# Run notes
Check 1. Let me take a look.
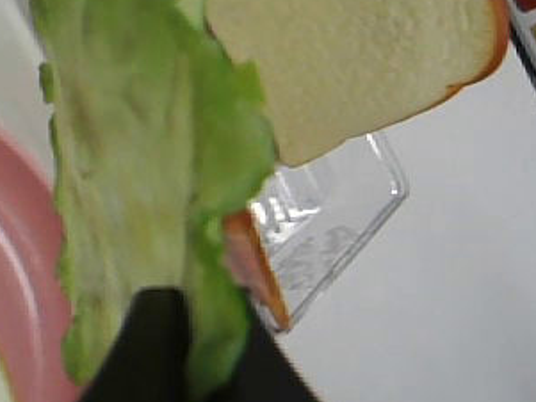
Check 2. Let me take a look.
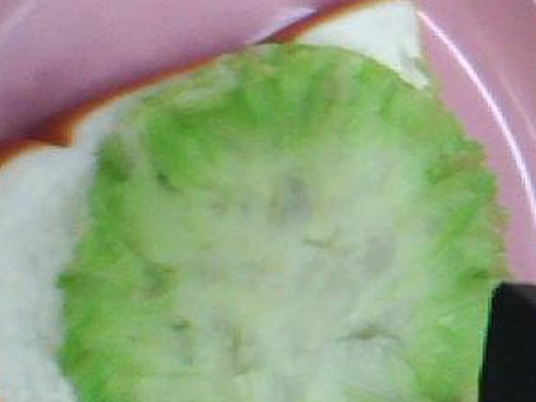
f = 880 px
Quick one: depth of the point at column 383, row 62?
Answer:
Approx. 22.1 cm
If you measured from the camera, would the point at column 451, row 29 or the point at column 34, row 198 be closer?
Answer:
The point at column 34, row 198
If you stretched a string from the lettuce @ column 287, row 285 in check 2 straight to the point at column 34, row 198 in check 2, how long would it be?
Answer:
Approx. 6.2 cm
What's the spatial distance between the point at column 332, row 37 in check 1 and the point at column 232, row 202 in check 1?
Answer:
Approx. 32.0 cm
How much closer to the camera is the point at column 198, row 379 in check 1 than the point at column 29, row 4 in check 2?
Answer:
10.4 cm
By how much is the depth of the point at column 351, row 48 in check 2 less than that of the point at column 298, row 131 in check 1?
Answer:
22.8 cm
